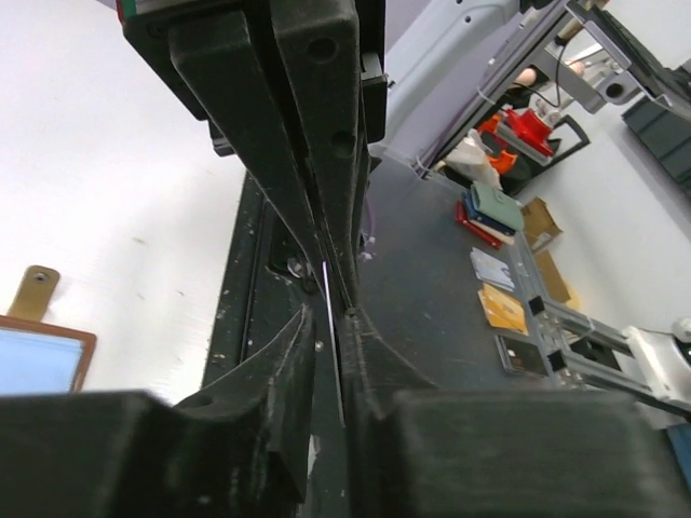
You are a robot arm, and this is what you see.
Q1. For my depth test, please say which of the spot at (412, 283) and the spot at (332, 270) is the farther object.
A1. The spot at (412, 283).

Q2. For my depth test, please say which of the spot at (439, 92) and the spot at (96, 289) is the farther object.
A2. The spot at (439, 92).

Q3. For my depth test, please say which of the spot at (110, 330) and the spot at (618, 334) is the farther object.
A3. The spot at (618, 334).

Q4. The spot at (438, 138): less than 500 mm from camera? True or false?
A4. False.

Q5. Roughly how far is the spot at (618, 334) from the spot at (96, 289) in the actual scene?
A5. ~887 mm.

